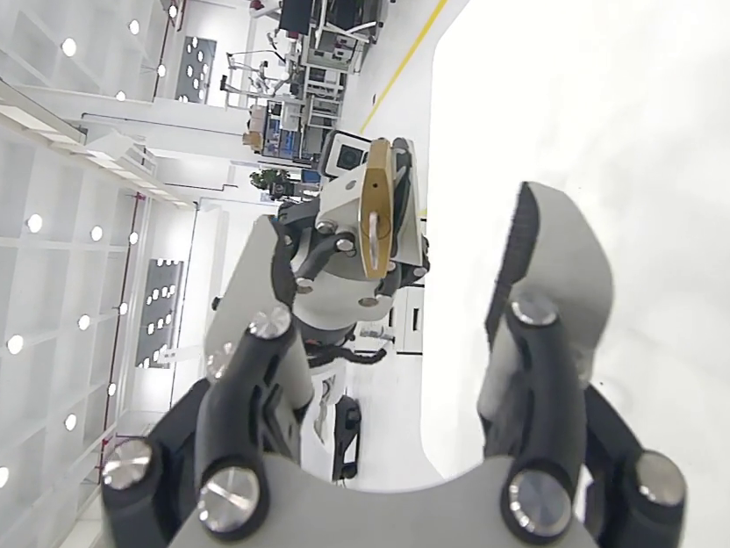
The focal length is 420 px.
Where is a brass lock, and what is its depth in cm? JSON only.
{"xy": [378, 210], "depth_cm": 16.8}
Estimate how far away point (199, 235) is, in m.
6.24
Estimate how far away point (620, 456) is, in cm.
7.0
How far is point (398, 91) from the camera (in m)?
3.55
